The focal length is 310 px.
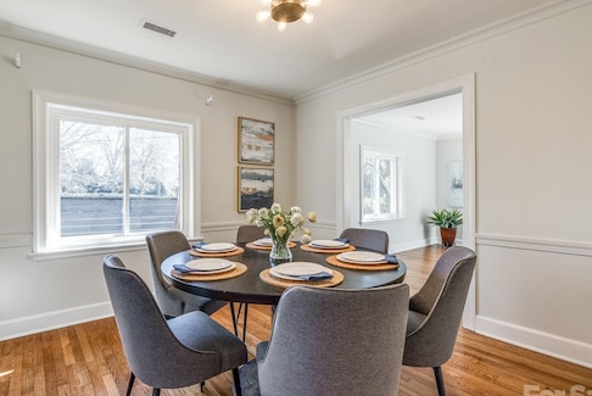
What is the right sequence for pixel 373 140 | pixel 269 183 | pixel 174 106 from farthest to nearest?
pixel 373 140, pixel 269 183, pixel 174 106

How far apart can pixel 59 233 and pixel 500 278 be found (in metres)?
3.72

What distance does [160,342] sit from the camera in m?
1.15

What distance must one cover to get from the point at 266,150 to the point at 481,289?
265 cm

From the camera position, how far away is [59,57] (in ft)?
8.07

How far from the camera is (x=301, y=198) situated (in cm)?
429

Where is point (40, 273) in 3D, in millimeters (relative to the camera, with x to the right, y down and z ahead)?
(-2141, 631, 2381)

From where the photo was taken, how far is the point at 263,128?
13.1ft

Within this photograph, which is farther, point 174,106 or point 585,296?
point 174,106

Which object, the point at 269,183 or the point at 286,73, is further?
the point at 269,183

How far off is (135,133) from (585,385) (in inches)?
153

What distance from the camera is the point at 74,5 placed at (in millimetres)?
1992

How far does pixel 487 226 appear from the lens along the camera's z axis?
2751 mm

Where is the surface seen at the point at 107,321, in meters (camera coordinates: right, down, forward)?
(-1.73, 1.12, 2.67)

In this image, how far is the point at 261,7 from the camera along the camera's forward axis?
84.7 inches

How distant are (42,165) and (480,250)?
3705mm

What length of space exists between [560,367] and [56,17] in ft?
14.1

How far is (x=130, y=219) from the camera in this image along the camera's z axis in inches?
118

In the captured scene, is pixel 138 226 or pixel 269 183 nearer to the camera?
pixel 138 226

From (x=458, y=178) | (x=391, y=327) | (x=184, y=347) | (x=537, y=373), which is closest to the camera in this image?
(x=391, y=327)

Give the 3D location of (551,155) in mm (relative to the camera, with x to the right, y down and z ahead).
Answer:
(1787, -306, 2463)

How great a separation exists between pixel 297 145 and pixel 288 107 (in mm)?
531

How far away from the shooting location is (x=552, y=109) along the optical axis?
8.04ft
